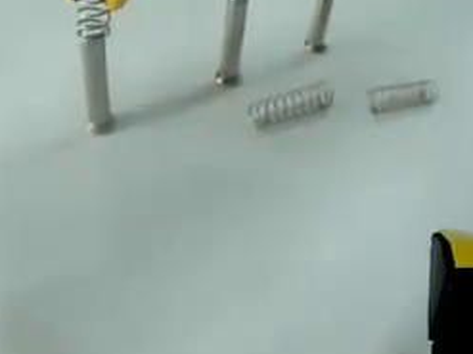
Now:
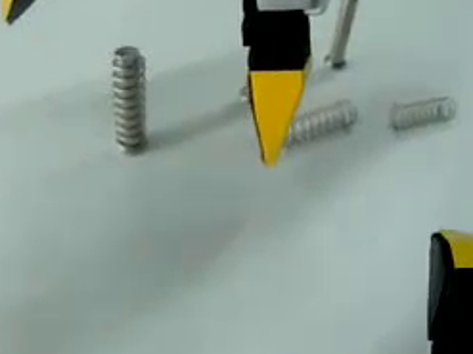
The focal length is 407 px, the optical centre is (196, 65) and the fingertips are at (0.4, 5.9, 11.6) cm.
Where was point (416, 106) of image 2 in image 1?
[397, 89]
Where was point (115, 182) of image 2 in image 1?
[98, 165]
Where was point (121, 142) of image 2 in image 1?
[96, 123]
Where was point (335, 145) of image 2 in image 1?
[312, 127]
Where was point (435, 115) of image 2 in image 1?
[417, 99]
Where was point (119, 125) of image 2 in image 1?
[90, 105]
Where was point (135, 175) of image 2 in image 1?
[115, 157]
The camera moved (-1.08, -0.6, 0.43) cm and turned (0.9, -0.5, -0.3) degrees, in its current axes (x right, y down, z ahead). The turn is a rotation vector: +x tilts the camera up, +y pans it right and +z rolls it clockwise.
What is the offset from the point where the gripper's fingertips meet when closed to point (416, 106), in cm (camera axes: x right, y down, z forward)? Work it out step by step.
Match in image 1: (397, 89)
Lens distortion: too large to triangulate
Estimated depth ≈ 23.7 cm
Right of the camera ≈ 14.4 cm
Down from the camera ≈ 2.7 cm
Offset = (right, down, depth) − fingertips = (14.4, 2.7, 23.7) − (0.4, 5.9, 11.6) = (14.0, -3.2, 12.1) cm
Is that point where the fingertips would close? no
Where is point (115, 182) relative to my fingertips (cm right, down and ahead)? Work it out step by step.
Match in image 1: (98, 165)
Lens distortion: too large to triangulate
Estimated depth ≈ 19.1 cm
Right of the camera ≈ -4.0 cm
Down from the camera ≈ 5.8 cm
Offset = (right, down, depth) − fingertips = (-4.0, 5.8, 19.1) − (0.4, 5.9, 11.6) = (-4.4, -0.1, 7.5) cm
Is that point where the fingertips would close? no
